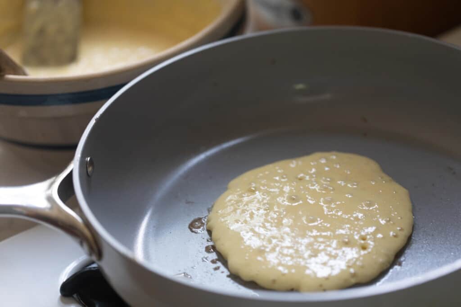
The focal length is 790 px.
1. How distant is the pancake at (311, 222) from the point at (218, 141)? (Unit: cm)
~11 centimeters.
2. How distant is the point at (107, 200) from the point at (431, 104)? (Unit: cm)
~22 centimeters.
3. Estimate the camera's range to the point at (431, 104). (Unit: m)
~0.53 meters.
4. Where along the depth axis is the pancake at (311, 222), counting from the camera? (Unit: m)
~0.45 meters.
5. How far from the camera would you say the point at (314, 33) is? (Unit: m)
~0.54 meters.
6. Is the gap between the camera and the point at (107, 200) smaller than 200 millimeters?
No.
